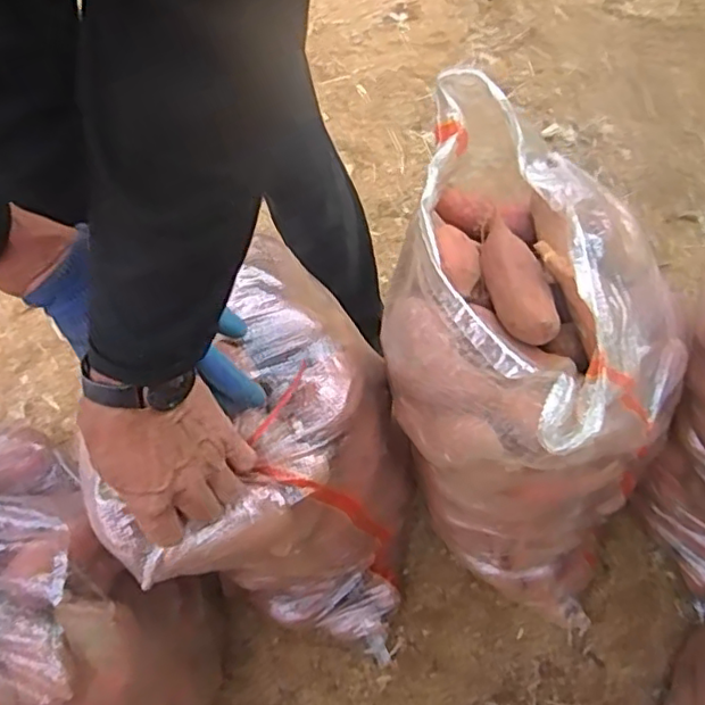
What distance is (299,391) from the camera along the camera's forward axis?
57.4cm

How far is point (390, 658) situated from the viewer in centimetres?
93.8

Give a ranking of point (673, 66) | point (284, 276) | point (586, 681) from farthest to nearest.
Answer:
point (673, 66)
point (586, 681)
point (284, 276)

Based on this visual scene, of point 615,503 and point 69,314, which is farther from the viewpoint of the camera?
point 615,503

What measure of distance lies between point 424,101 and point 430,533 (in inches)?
35.14

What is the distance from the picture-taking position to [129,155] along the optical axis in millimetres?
333

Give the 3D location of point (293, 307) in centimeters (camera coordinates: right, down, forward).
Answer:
(-5.2, -4.2, 61.0)

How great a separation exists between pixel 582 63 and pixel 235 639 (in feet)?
4.241

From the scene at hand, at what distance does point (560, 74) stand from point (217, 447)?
124.0 centimetres

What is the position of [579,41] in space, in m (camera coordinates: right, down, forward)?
(0.507, -0.695, 1.402)

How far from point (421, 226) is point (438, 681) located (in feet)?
2.195

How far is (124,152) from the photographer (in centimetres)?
33.3

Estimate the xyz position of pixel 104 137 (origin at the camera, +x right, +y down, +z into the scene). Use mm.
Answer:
(-123, -108, 334)

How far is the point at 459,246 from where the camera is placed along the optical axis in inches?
24.75

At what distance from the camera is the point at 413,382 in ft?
1.820

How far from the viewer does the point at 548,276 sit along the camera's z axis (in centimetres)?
58.8

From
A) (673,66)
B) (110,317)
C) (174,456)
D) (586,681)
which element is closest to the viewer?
(110,317)

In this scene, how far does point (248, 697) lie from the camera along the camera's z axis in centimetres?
94.8

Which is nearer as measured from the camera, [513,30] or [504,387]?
[504,387]

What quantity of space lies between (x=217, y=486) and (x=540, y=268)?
333mm

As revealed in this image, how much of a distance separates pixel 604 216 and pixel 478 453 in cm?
24.0

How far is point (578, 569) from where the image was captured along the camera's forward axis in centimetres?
90.8

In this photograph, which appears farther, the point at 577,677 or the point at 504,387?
the point at 577,677
